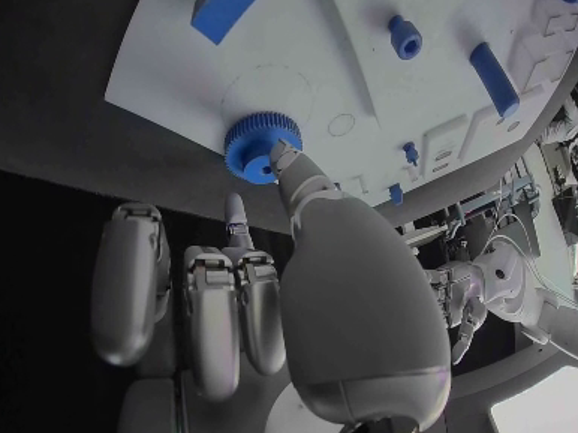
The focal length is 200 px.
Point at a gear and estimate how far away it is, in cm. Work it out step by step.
Location: (261, 144)
Edge pixels: (235, 175), (285, 115)
Size in the image = √((285 − 235)² + (175 − 115)²) = 78 px
Actual size ≈ 5.1 cm
Distance = focal length × actual size ÷ size in the image = 200 × 5.1 ÷ 78 = 13.1 cm
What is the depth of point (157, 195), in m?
0.18
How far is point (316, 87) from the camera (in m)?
0.11
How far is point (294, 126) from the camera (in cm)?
13.4
